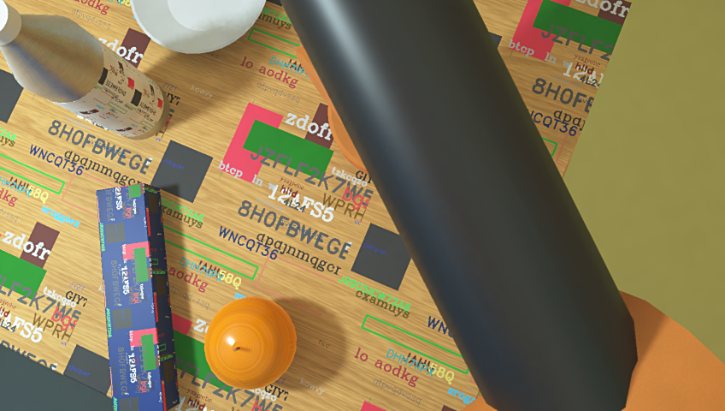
The photo places the spot at pixel (606, 166) at a depth of 122 centimeters.
The photo places the bottle at (80, 74) at a depth of 42 centimeters.
The photo places the box at (137, 299) at a depth of 51 centimeters.
The photo places the spot at pixel (478, 410) at a depth of 24 centimeters.
The photo places the spot at pixel (85, 398) at a depth of 103 centimeters.
The photo places the spot at pixel (242, 15) at a depth of 56 centimeters.
The distance between the lens and the spot at pixel (167, 6) is 58 centimeters.
The scene depth at the spot at pixel (140, 197) is 52 centimeters.
